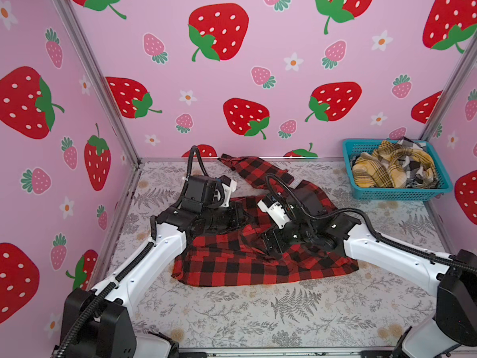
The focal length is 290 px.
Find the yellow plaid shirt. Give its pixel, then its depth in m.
(390, 166), 1.077 m
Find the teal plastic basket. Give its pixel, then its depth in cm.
(402, 169), 106.9 cm
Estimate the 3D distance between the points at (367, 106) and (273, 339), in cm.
85.8
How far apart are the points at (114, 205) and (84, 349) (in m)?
0.779
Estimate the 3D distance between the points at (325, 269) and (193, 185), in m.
0.521
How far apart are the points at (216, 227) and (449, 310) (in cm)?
48.0
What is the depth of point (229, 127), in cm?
115.6
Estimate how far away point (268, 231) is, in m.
0.722
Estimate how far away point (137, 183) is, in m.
1.171
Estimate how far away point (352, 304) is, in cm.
86.0
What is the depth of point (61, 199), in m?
0.825
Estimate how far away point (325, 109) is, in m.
1.093
